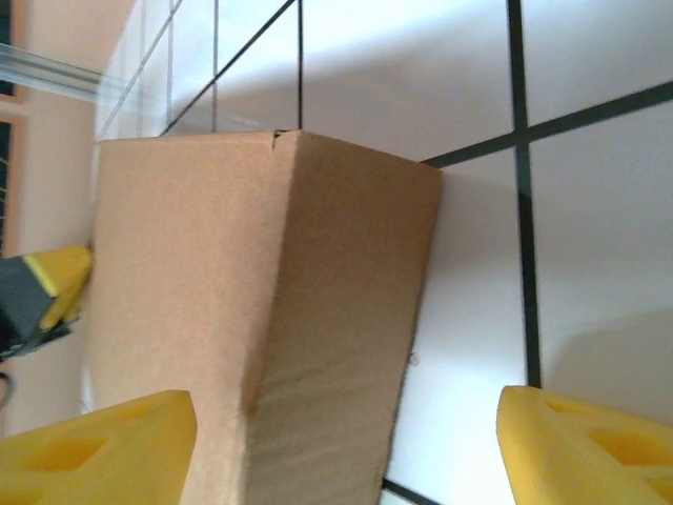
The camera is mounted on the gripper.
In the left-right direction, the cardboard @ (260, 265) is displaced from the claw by 2.0 cm to the left.
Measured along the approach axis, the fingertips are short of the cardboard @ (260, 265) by 2.0 cm.
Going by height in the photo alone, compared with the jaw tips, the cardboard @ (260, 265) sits higher.
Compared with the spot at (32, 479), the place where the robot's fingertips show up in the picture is higher.
